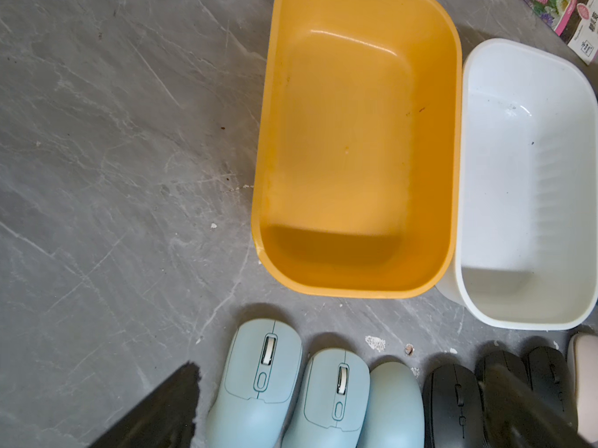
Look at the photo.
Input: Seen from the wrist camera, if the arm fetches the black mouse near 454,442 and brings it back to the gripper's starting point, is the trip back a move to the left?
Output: yes
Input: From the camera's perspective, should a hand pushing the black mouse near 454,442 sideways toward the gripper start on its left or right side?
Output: right
